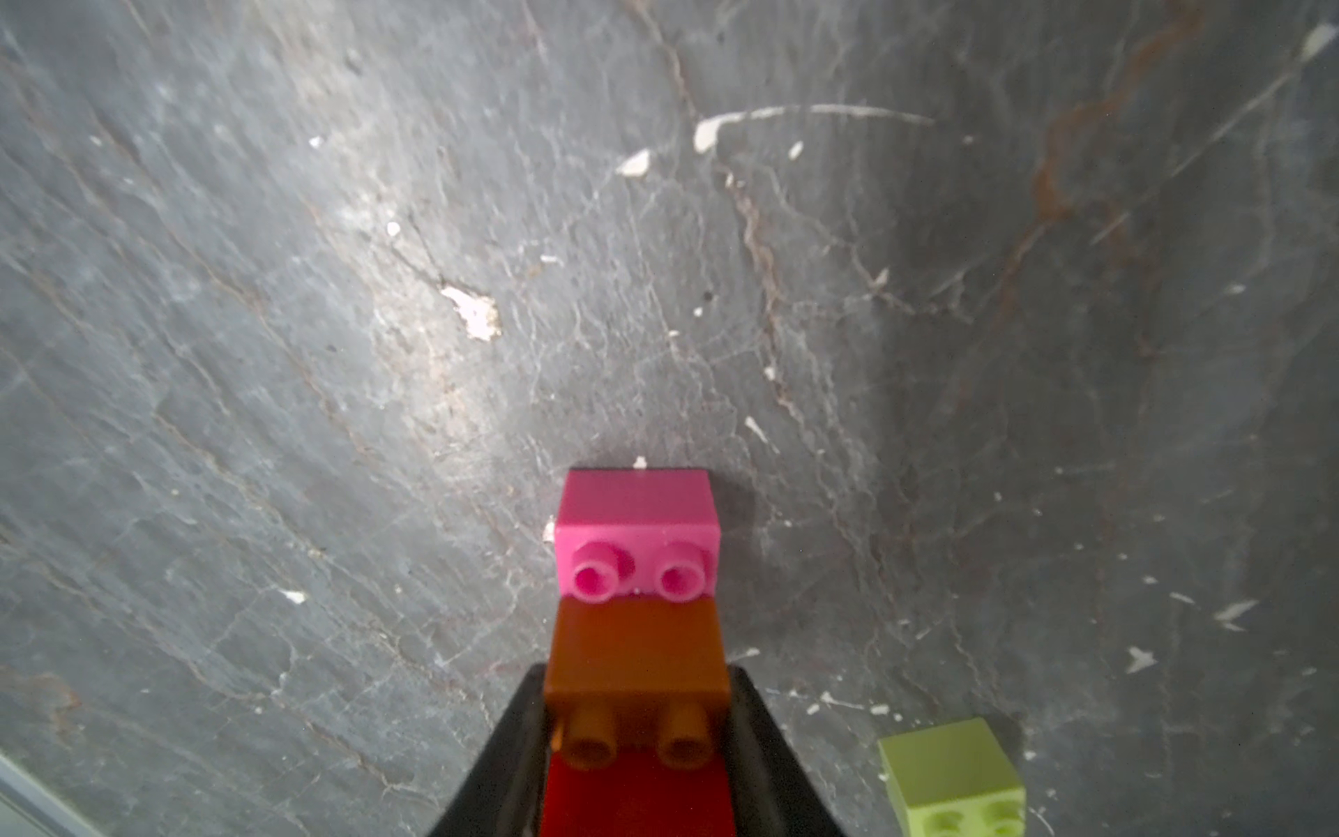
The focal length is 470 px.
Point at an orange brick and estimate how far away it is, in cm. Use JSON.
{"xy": [634, 681], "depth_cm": 7.9}
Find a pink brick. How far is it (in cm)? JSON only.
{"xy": [639, 527], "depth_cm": 8.8}
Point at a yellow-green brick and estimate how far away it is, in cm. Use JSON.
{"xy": [955, 789], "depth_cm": 13.3}
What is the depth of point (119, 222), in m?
0.083
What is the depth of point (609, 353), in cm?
9.3
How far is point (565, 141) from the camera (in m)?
0.077
